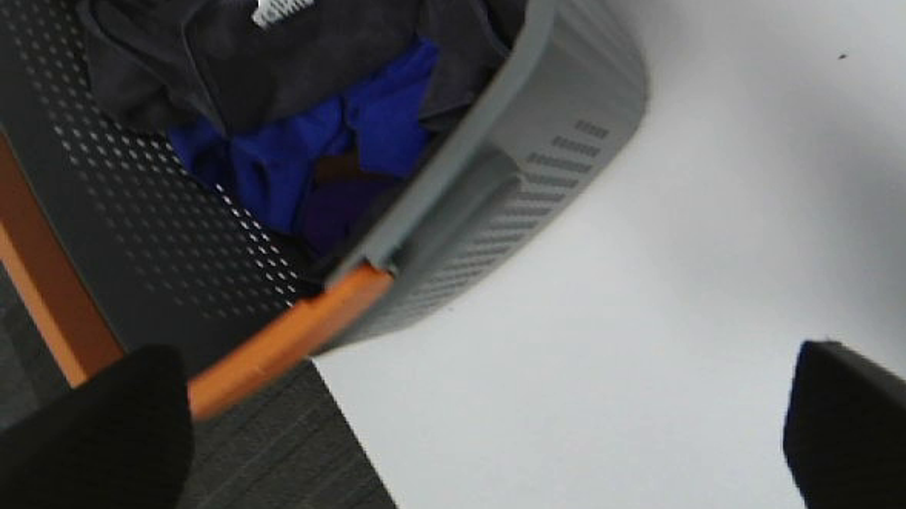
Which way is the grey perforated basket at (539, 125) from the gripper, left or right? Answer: right
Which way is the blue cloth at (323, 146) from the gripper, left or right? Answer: left
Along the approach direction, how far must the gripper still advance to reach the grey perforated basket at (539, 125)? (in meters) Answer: 0.174
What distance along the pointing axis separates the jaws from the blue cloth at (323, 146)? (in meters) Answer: 0.311
